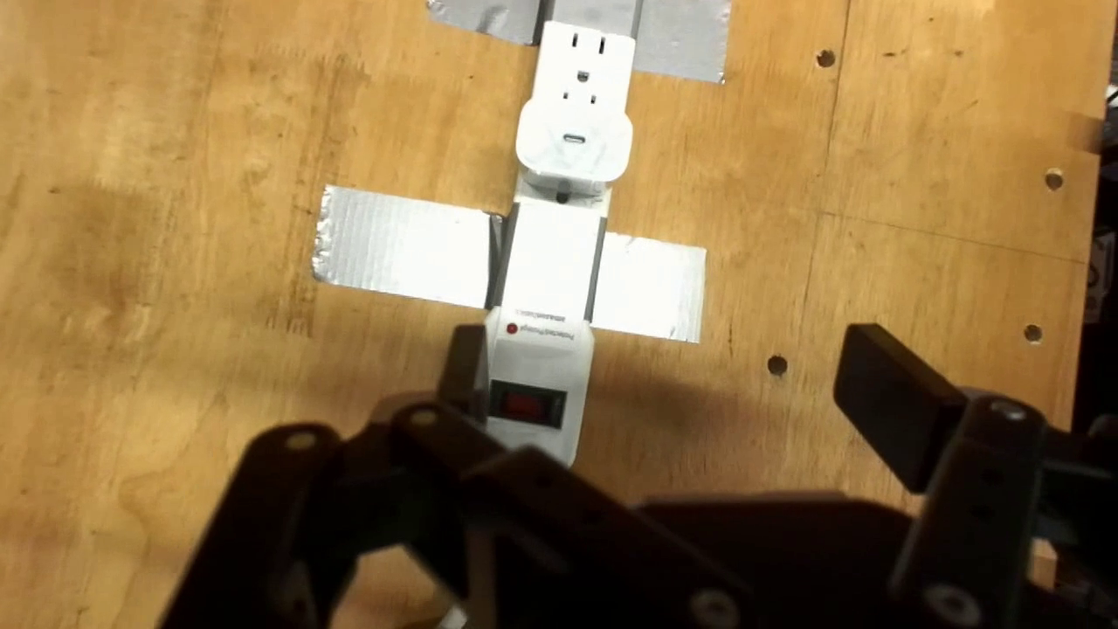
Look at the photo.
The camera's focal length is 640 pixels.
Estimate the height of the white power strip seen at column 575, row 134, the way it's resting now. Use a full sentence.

The white power strip seen at column 575, row 134 stands 7.8 cm high.

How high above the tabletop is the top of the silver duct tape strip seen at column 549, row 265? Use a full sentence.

The top of the silver duct tape strip seen at column 549, row 265 is 3.0 cm above the tabletop.

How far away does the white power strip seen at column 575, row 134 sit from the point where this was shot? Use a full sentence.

From the lens, the white power strip seen at column 575, row 134 is about 24.5 cm away.

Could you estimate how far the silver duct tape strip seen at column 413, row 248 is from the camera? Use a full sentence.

Along the camera's viewing axis, the silver duct tape strip seen at column 413, row 248 is 31.4 cm out.

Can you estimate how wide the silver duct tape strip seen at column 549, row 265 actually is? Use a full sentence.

A gripper closing on the silver duct tape strip seen at column 549, row 265 needs an opening of about 4.1 cm.

